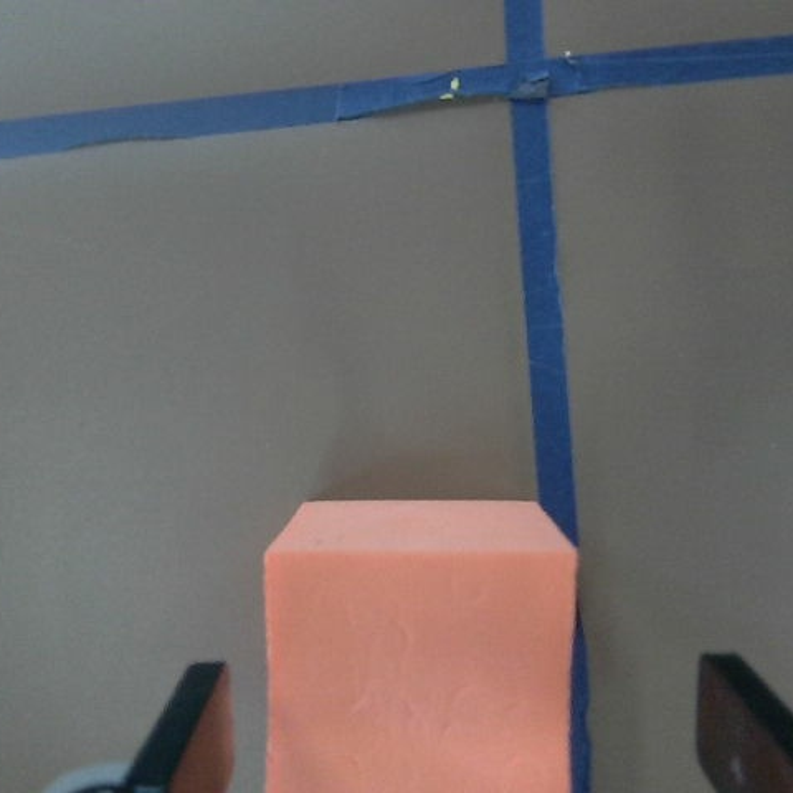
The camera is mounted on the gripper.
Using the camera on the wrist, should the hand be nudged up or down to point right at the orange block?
To line up on the orange block, the camera view shows the gripper should go up.
